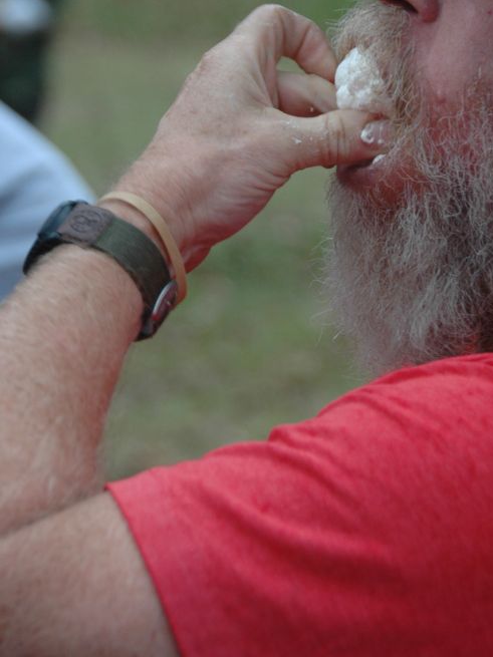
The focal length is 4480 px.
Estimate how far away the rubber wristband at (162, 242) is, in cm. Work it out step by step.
Edges: (110, 191), (186, 294)
Actual span ≈ 5.6 cm
Apparent span = √((186 − 110)² + (294 − 191)²) = 128 px
Depth = focal length × actual span / apparent span = 4480 × 5.6 / 128 = 196.0 cm
